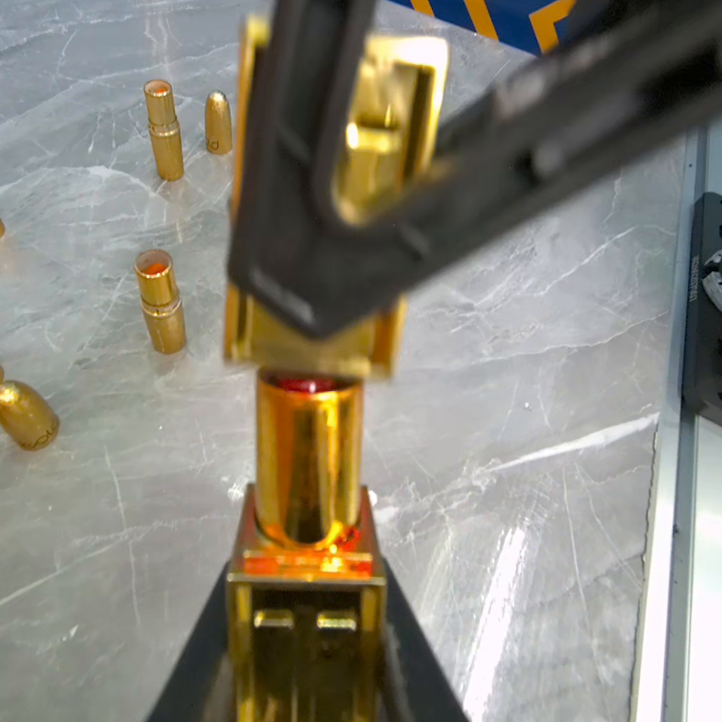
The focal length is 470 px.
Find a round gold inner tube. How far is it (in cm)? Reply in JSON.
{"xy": [307, 456], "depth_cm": 6.8}
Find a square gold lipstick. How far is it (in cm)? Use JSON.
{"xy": [305, 630], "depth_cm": 7.0}
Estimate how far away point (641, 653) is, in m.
0.200
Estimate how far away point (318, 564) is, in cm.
7.0
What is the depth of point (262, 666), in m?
0.067
